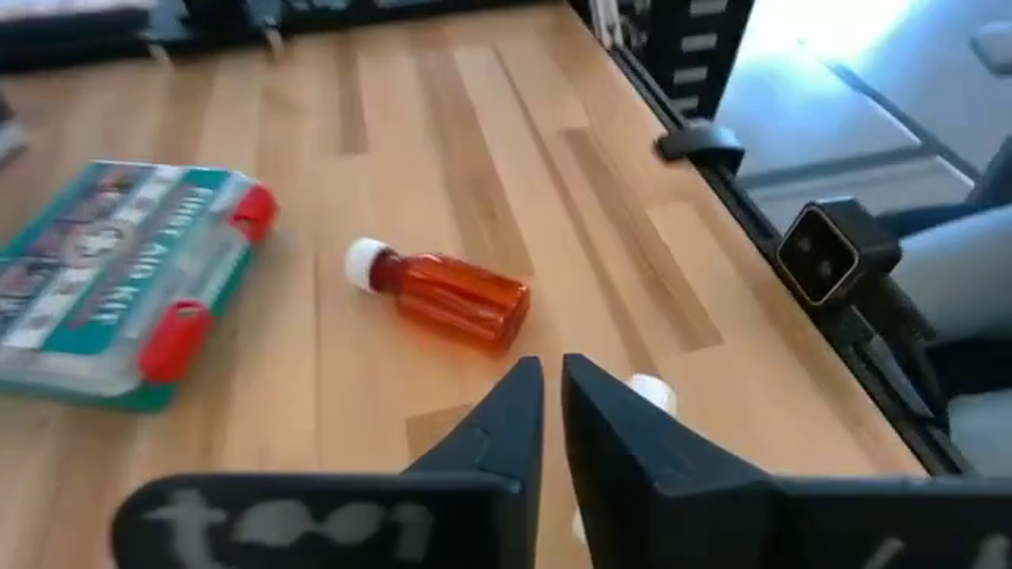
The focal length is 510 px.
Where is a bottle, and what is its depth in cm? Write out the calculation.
Pixel: (451, 297)
Edges: (347, 258), (522, 322)
Size in the image = sqrt((522 - 347)**2 + (322 - 258)**2) = 186 px
Real size ~ 10.8 cm
Depth = focal length * real size / size in the image = 510 * 10.8 / 186 = 29.6 cm
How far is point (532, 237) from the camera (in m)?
0.340
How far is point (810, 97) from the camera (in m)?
1.695
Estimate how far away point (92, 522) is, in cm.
22.9
